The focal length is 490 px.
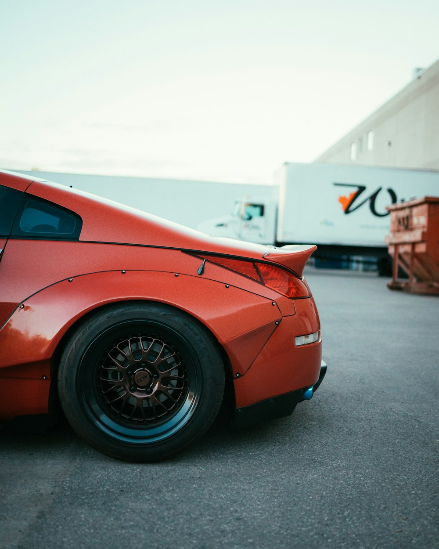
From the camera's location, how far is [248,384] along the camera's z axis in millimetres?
2414

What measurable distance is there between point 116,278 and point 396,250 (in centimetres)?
1173

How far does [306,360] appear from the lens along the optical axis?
2.55m

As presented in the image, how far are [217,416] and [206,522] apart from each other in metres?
1.16

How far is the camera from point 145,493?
2100 millimetres

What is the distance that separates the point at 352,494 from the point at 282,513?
373 millimetres

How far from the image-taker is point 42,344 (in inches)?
90.7

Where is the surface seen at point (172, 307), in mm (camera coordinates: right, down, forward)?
(-224, 159, 2373)

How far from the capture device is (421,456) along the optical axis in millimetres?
2580

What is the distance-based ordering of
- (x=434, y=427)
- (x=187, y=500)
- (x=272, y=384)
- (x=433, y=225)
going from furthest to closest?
(x=433, y=225) → (x=434, y=427) → (x=272, y=384) → (x=187, y=500)

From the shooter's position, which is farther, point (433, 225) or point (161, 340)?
point (433, 225)

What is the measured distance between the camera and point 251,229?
20438 mm

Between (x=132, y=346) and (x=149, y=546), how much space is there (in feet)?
2.96

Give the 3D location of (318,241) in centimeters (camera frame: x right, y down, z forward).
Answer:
(382, -128, 1909)

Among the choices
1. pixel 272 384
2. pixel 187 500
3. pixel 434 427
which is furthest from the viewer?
pixel 434 427

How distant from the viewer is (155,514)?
6.38ft

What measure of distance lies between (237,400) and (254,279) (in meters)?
0.60

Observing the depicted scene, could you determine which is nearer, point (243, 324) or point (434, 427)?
point (243, 324)

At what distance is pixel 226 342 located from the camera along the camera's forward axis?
2350 millimetres

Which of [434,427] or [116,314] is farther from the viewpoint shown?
[434,427]

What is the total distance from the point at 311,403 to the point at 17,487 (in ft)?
6.52

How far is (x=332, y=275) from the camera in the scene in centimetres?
1983

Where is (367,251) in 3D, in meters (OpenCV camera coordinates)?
(5.89, -0.93, 19.66)
